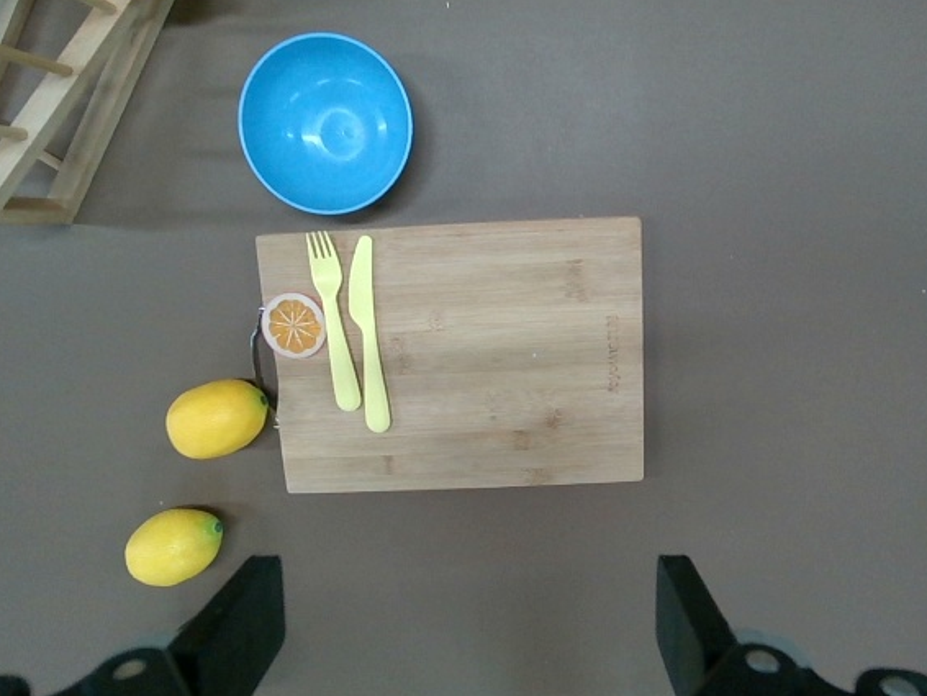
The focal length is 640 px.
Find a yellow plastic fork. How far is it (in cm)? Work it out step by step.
Pixel: (326, 269)
Edge pixels: (319, 231), (349, 410)
Size in pixels = sqrt((349 - 319)^2 + (410 - 231)^2) = 181 px
Physical size ≈ 15.9 cm
Distance = focal length * physical size / size in pixels = 640 * 15.9 / 181 = 56.2 cm
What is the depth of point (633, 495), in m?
0.595
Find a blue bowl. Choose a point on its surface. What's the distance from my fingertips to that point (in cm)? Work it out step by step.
Where the fingertips would meet: at (471, 569), depth ≈ 16.4 cm
Blue bowl: at (326, 110), depth ≈ 52.1 cm
Ahead = object depth - fingertip depth = 52.1 - 16.4 = 35.7 cm
Right of the fingertips ≈ -14.2 cm
Down from the fingertips ≈ -24.3 cm
Distance = sqrt(ahead^2 + right^2 + down^2) = sqrt(35.7^2 + (-14.2)^2 + (-24.3)^2) = 45.5 cm
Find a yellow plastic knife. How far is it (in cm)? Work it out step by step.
Pixel: (362, 290)
Edge pixels: (357, 243), (376, 431)
Size in pixels = sqrt((376 - 357)^2 + (431 - 243)^2) = 189 px
Physical size ≈ 16.7 cm
Distance = focal length * physical size / size in pixels = 640 * 16.7 / 189 = 56.6 cm
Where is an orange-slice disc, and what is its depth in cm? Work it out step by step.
Pixel: (293, 318)
Edge pixels: (293, 293), (293, 357)
Size in pixels = 357 - 293 = 64 px
Physical size ≈ 5.6 cm
Distance = focal length * physical size / size in pixels = 640 * 5.6 / 64 = 56.0 cm
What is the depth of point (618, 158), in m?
0.539
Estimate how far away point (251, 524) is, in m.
0.606
